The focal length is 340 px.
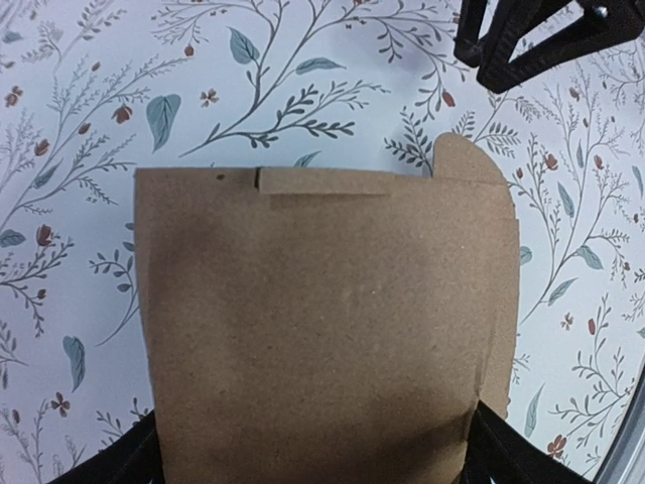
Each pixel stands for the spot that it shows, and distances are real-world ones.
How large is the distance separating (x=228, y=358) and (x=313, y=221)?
34 mm

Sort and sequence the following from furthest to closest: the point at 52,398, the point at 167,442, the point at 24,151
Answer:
the point at 24,151
the point at 52,398
the point at 167,442

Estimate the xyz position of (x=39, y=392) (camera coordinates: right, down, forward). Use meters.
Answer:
(-0.146, 0.082, 0.125)

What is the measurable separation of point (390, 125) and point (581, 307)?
160 mm

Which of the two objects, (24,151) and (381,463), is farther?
(24,151)

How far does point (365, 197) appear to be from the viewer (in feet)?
0.238

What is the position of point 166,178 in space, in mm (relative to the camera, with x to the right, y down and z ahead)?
(-34, -13, 71)

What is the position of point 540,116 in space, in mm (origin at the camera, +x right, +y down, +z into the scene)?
(149, -81, 189)

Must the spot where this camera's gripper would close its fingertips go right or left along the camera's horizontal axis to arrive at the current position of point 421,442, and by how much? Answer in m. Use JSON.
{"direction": "right", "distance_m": 0.025}

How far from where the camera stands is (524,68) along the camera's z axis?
115mm

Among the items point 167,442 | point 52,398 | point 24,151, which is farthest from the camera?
point 24,151

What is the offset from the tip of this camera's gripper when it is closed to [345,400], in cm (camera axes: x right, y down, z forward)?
(0.5, -1.6, -2.2)

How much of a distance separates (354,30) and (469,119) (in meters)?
0.087

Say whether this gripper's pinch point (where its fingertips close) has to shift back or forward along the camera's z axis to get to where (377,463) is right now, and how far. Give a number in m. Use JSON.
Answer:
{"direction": "back", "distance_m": 0.021}

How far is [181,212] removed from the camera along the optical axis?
7.0 centimetres

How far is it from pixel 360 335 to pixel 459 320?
24 millimetres

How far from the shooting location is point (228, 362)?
0.068 metres

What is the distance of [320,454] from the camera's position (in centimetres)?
7.0

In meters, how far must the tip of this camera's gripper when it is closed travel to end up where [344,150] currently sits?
0.121

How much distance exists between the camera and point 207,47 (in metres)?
0.170

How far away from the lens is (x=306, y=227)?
7.1 cm

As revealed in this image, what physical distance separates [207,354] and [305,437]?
3.0 centimetres

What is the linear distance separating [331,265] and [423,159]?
121 mm

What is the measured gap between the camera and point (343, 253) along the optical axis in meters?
0.072

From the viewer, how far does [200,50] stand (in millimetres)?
169

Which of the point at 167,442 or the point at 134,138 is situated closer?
the point at 167,442
